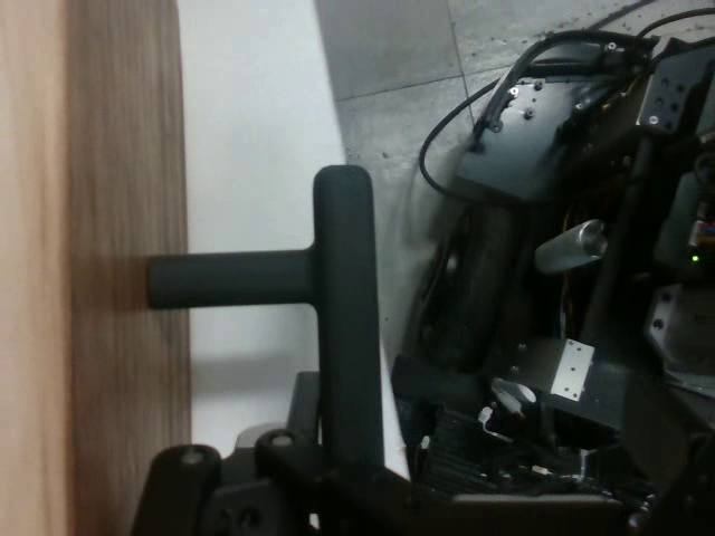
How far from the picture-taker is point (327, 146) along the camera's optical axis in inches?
9.82

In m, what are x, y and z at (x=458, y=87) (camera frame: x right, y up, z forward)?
(0.125, 0.225, 0.848)

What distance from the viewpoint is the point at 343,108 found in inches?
33.33

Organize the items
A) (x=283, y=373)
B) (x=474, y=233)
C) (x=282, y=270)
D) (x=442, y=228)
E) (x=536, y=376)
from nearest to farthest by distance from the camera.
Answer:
(x=282, y=270)
(x=283, y=373)
(x=536, y=376)
(x=474, y=233)
(x=442, y=228)

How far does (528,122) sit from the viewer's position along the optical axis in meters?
0.69

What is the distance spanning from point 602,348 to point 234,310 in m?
0.42

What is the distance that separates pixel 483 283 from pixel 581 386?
0.17 m

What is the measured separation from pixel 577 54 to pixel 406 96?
223mm

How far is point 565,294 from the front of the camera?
645 millimetres

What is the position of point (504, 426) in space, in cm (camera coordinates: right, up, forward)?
(13.3, -14.5, 61.6)

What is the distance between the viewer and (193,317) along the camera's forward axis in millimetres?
243

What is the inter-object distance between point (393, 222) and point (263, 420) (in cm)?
60.4

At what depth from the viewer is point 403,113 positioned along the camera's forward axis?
84.4 centimetres

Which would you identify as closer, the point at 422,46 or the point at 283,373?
the point at 283,373

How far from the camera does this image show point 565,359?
0.50 m

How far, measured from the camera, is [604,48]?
2.235 ft

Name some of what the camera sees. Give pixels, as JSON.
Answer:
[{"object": "handle", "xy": [341, 324]}]

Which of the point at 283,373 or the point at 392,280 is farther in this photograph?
the point at 392,280
